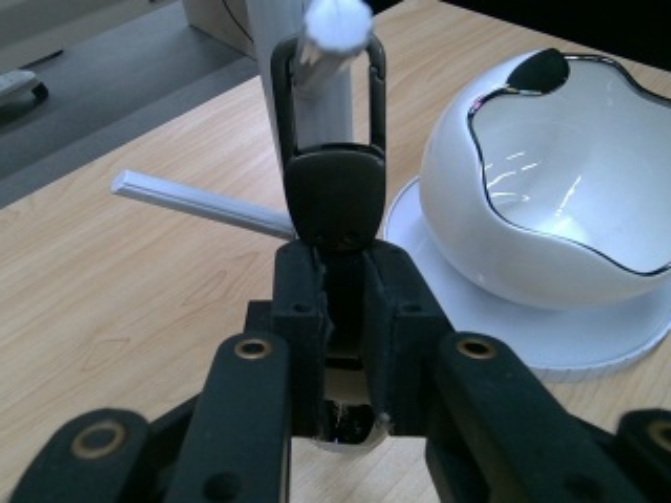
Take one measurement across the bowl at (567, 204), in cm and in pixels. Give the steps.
Physical span ~ 12.1 cm
Edge pixels: (557, 50), (573, 308)
Span in the image = sqrt((573 - 557)**2 + (308 - 50)**2) = 258 px
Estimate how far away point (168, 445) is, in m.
0.065
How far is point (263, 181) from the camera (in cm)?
35.5
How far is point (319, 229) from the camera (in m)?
0.110
